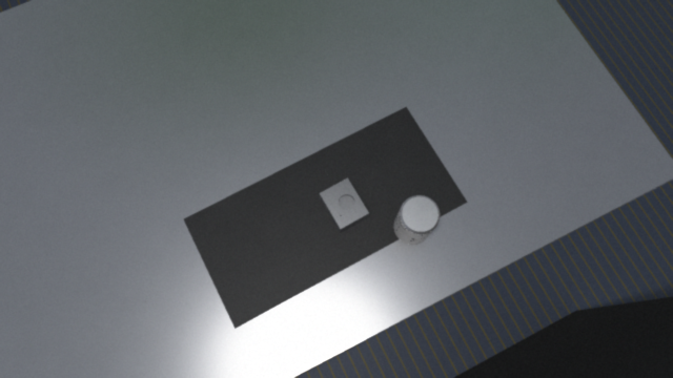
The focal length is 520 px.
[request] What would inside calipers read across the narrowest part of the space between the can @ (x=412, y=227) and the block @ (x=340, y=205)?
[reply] 0.053m.
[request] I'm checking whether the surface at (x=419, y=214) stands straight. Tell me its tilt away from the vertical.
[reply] 90 degrees.
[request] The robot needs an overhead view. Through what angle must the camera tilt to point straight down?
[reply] 17 degrees.
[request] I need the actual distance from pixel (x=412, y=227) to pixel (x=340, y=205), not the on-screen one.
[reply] 0.169m.
